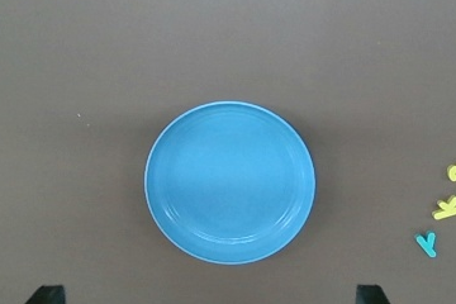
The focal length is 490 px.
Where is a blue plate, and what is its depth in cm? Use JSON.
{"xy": [229, 180], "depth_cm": 58.7}
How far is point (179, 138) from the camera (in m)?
0.575
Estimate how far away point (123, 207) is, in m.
0.601
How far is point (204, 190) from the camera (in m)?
0.589
